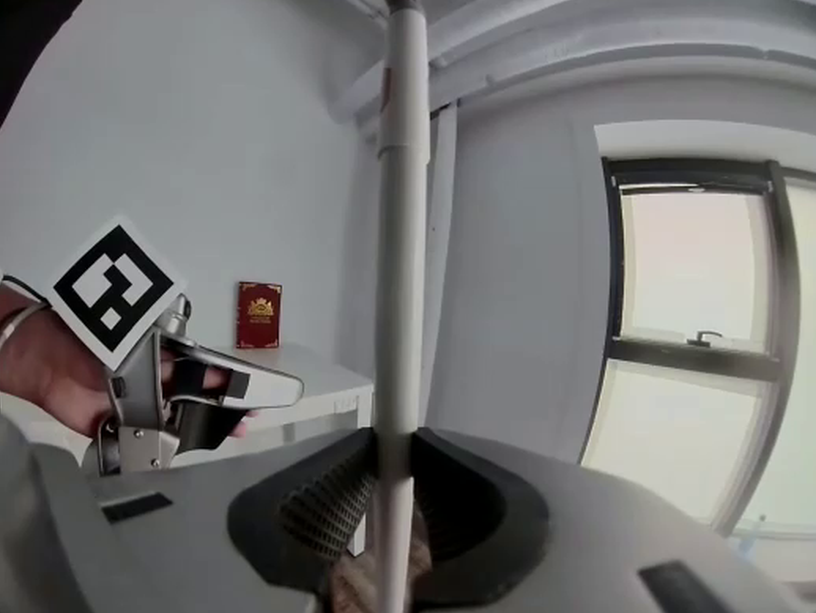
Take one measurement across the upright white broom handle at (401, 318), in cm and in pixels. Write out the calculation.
Actual span ≈ 1.9 cm
Opposite edges: (377, 318), (423, 319)
Span in pixels = √((423 − 377)² + (319 − 318)²) = 46 px
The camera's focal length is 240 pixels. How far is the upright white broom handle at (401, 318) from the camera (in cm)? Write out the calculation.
Distance = focal length × actual span / span in pixels = 240 × 1.9 / 46 = 9.9 cm
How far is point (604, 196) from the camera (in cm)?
64.8
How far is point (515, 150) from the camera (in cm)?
88.7
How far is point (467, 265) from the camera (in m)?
1.091
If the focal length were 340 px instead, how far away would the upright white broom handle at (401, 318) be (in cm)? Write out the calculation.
Distance = focal length × actual span / span in pixels = 340 × 1.9 / 46 = 14.0 cm
